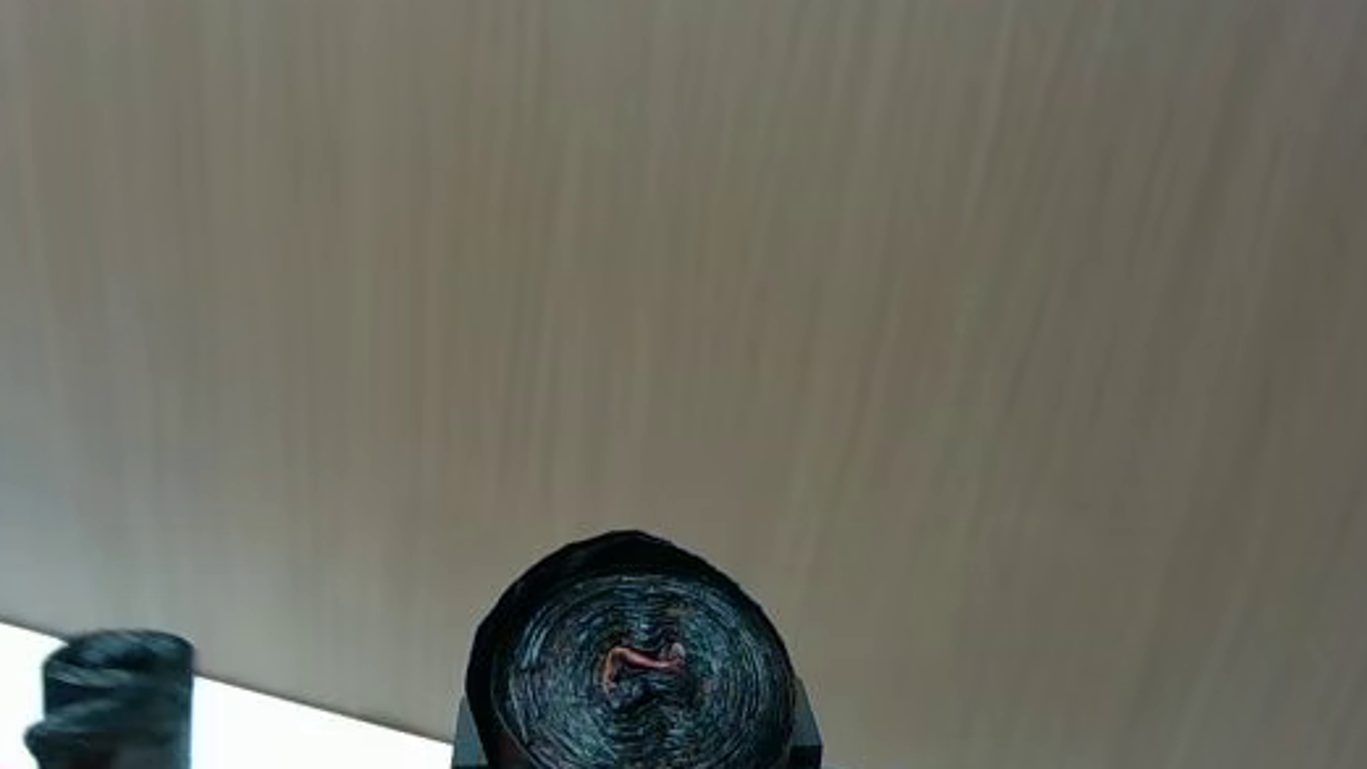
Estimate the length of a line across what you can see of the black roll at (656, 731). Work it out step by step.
True span ≈ 3.9 cm
Edge pixels: (487, 750), (792, 716)
Apparent span = sqrt((792 - 487)^2 + (750 - 716)^2) = 307 px
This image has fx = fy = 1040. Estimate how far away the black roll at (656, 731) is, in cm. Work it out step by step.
Distance from the camera = focal length * true span / apparent span = 1040 * 3.9 / 307 = 13.2 cm
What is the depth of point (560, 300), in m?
0.443
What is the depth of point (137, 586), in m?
0.566
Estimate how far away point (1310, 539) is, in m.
0.397
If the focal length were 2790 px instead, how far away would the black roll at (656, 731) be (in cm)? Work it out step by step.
Distance from the camera = focal length * true span / apparent span = 2790 * 3.9 / 307 = 35.4 cm
